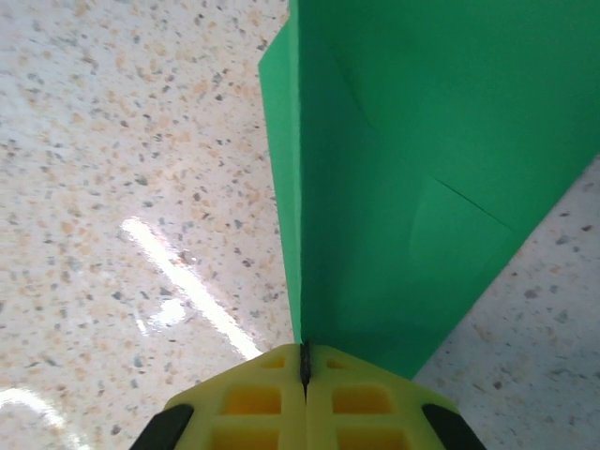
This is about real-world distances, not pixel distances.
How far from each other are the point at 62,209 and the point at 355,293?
0.105m

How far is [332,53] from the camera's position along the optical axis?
4.28 inches

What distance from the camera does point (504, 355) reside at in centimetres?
10.2

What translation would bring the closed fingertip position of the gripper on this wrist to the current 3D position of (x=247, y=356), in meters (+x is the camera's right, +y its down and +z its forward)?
(-0.019, 0.006, 0.022)

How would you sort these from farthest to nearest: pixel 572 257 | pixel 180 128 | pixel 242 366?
pixel 180 128
pixel 572 257
pixel 242 366

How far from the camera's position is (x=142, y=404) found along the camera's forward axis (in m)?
0.122

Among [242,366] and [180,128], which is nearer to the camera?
[242,366]

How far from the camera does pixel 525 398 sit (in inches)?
3.97

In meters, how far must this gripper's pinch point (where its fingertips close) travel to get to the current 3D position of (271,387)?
0.024

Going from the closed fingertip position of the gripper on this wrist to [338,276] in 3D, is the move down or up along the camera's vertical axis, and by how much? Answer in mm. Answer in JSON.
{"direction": "up", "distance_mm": 21}

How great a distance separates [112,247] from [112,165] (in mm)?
28

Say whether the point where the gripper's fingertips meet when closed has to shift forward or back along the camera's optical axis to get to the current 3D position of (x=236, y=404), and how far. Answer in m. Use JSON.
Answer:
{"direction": "back", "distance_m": 0.023}

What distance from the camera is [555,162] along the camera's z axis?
0.324 ft

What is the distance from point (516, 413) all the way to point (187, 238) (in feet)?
0.361

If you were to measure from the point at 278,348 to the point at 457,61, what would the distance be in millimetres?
91

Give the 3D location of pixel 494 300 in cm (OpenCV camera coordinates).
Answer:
(5.4, 2.0, 10.3)

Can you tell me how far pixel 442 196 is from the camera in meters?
0.103

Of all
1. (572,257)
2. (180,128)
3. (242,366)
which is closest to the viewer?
(242,366)

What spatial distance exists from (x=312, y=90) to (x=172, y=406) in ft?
0.295

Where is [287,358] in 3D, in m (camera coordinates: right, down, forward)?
(-0.003, 0.029, 0.081)

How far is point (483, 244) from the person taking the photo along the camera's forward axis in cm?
10.2

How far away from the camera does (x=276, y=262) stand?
0.114 meters

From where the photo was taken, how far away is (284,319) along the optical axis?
113 mm

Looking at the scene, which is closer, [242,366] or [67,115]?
[242,366]

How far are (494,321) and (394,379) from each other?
1.90 inches

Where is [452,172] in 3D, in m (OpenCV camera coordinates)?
(0.042, -0.016, 0.102)
